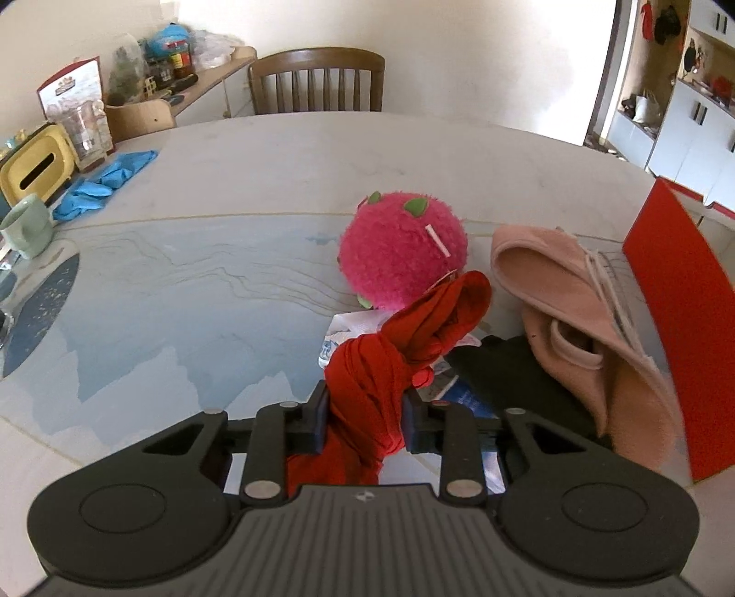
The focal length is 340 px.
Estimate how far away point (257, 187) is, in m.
0.388
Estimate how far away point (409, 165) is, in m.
0.413
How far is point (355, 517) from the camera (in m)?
0.051
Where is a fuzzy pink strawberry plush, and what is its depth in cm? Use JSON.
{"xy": [404, 241], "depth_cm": 21.3}
